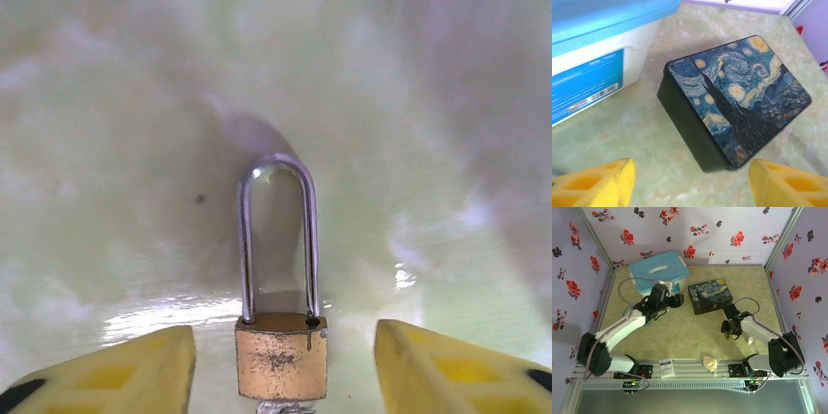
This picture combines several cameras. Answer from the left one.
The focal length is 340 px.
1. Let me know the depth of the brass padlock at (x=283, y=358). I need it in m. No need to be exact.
0.10m
